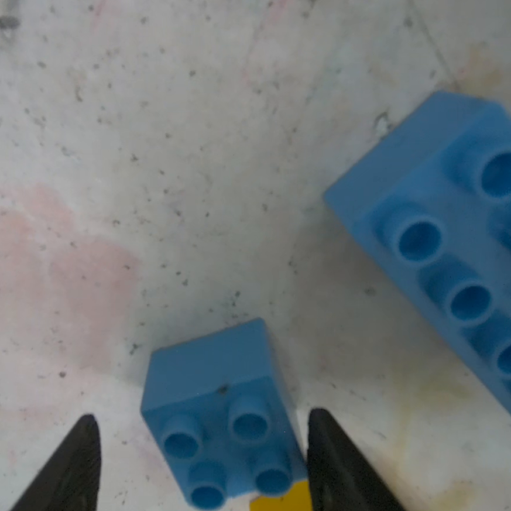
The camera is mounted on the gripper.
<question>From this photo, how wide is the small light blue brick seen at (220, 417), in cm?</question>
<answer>roughly 3.0 cm</answer>
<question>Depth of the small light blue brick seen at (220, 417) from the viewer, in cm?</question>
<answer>It's about 8.9 cm away.</answer>
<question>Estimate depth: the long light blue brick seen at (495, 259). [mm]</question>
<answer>It's 77 mm away.</answer>
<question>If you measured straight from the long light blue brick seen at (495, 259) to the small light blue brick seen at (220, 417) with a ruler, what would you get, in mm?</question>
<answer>Just about 65 mm.</answer>
